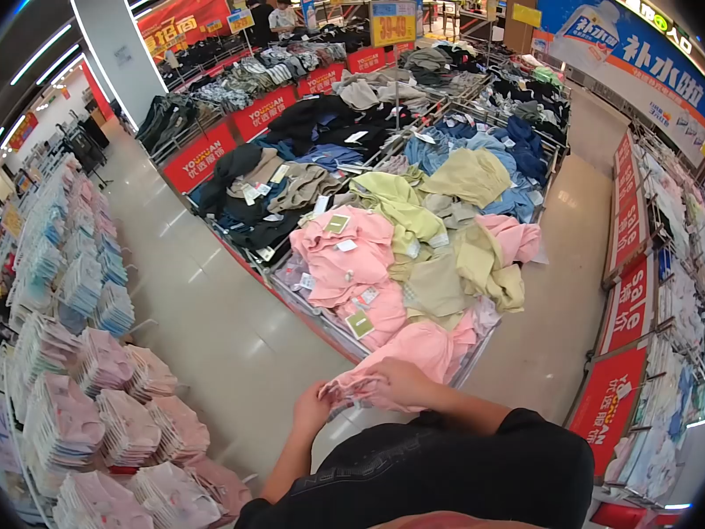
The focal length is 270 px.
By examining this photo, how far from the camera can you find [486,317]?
0.73 meters

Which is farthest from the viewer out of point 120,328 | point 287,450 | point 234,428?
point 234,428

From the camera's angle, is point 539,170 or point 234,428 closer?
point 539,170

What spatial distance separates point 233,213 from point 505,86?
2.23m

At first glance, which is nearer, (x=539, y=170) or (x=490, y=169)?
(x=490, y=169)

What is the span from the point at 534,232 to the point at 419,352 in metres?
0.54

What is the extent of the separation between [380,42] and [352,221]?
29.51 inches

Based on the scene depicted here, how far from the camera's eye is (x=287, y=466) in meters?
0.40

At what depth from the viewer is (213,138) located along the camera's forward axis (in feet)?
6.38

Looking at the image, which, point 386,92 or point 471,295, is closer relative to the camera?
point 471,295

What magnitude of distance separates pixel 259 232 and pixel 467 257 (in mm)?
715

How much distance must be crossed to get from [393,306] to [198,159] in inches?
82.65

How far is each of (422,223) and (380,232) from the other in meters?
0.16

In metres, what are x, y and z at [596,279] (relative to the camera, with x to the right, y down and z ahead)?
(2.016, 0.117, 1.551)

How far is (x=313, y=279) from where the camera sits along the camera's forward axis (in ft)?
2.77

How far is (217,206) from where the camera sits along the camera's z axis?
1035 mm

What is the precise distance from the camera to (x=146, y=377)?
1.05 metres

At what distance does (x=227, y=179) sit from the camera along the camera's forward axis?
1071 mm

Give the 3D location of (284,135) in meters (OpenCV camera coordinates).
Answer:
(-0.357, -0.679, 1.276)

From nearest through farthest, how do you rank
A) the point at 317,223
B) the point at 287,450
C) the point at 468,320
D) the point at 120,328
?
the point at 287,450 < the point at 468,320 < the point at 317,223 < the point at 120,328

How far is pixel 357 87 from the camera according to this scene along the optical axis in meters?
1.42

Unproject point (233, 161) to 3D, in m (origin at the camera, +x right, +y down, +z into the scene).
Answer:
(-0.526, -0.460, 1.059)

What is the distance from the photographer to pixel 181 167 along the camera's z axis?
187.2 centimetres
